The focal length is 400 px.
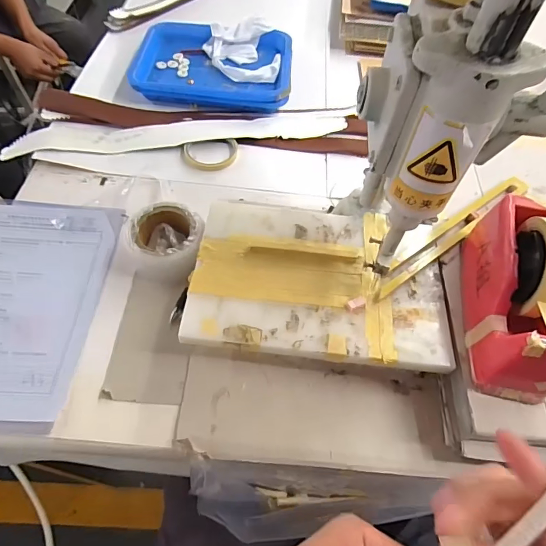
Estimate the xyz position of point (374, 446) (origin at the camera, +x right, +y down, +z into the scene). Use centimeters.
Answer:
(11.1, 19.0, 44.3)

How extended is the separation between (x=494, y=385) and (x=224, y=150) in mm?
512

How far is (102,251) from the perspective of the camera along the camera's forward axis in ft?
1.807

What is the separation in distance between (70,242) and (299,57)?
578 mm

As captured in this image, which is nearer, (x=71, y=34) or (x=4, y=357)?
(x=4, y=357)

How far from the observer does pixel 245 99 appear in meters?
0.715

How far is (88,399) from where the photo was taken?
0.442m

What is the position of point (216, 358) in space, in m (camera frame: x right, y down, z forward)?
(-0.067, 0.101, 0.477)

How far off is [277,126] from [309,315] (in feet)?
1.278

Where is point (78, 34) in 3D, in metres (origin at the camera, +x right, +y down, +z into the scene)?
(-0.600, -0.737, 1.247)

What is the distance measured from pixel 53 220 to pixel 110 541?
0.799 metres

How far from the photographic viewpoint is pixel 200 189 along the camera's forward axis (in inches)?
24.81

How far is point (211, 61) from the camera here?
76.1cm

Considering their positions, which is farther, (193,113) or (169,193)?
(193,113)

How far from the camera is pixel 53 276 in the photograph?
20.99 inches

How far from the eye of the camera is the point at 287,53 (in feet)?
2.502

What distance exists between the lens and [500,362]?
1.286ft

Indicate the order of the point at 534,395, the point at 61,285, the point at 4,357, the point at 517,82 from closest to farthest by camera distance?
the point at 517,82 → the point at 534,395 → the point at 4,357 → the point at 61,285

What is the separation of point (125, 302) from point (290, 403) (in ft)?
0.792

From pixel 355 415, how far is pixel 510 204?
29.0 centimetres

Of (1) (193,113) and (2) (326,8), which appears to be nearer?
(1) (193,113)

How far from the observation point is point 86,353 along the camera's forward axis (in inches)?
18.68

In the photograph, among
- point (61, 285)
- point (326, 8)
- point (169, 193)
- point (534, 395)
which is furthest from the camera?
point (326, 8)
